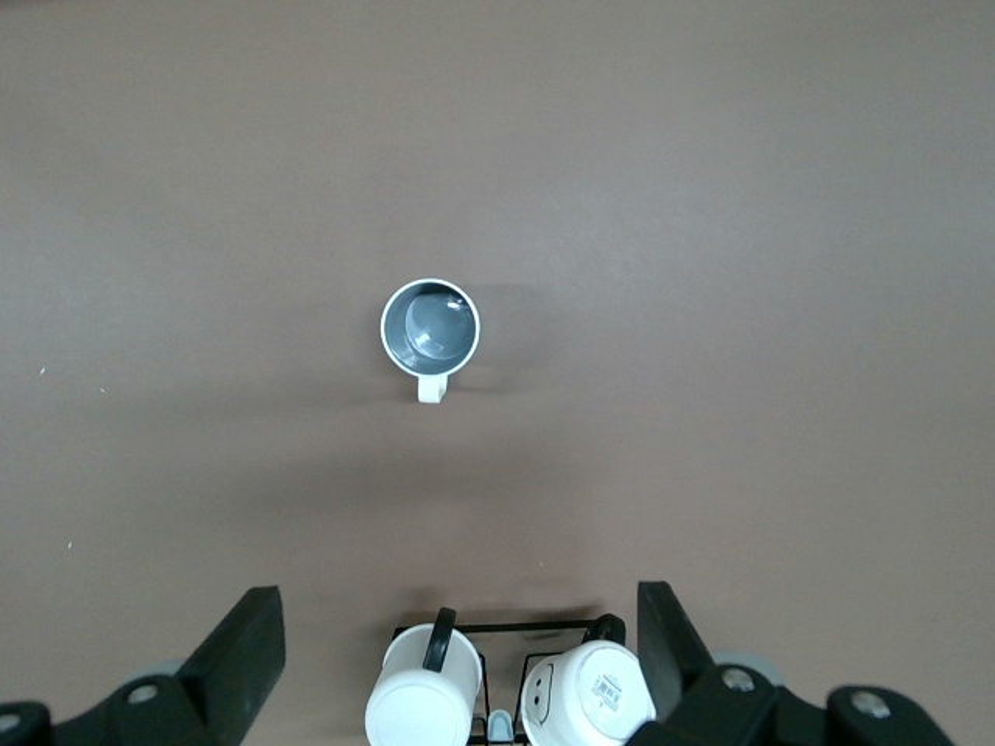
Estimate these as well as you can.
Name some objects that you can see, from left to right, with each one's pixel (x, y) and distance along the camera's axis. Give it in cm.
white mug: [428, 684], 46.4 cm
white mug: [429, 327], 59.0 cm
white mug: [596, 692], 47.1 cm

